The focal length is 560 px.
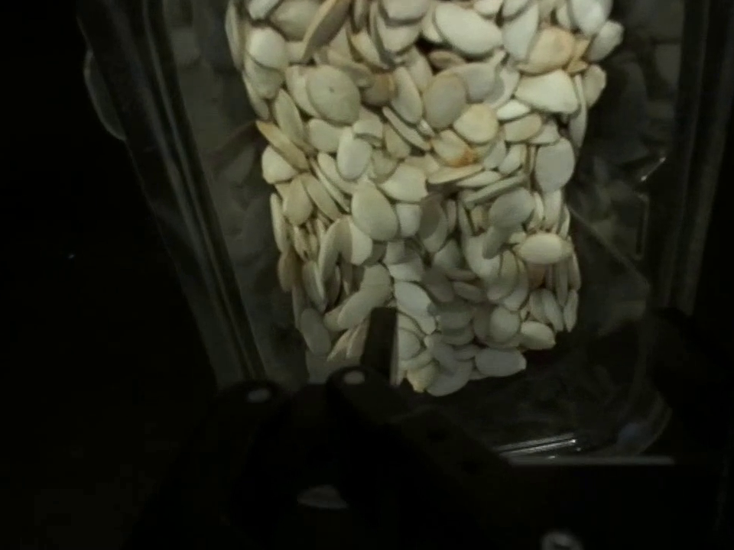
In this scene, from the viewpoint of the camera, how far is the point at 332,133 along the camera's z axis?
0.164 metres

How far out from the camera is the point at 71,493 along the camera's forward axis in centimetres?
28.4

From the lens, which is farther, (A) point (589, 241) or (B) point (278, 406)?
(A) point (589, 241)

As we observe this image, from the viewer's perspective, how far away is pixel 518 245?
0.595 ft

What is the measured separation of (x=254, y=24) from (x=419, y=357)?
117 mm

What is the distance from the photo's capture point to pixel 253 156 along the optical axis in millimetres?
163

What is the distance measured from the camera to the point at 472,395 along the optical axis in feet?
0.687

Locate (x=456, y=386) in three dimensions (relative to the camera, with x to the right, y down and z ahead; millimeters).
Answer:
(33, 42, 205)

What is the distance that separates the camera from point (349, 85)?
15.4 cm

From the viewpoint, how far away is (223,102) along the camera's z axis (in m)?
0.148

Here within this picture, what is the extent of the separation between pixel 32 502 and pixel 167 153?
235mm

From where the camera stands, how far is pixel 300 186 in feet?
0.561

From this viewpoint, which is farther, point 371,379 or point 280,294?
point 280,294

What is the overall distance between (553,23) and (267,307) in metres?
0.115

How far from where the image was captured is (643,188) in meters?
0.151

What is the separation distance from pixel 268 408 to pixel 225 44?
94 millimetres

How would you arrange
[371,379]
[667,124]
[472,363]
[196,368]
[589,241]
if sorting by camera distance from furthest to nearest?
[196,368], [472,363], [589,241], [667,124], [371,379]

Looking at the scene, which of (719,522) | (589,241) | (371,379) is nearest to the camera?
(719,522)

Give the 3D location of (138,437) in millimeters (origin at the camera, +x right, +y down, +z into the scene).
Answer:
(-104, 74, 266)

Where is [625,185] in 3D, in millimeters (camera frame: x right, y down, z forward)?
(75, -26, 157)

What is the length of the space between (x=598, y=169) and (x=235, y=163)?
0.107 metres

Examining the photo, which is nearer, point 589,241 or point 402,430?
point 402,430
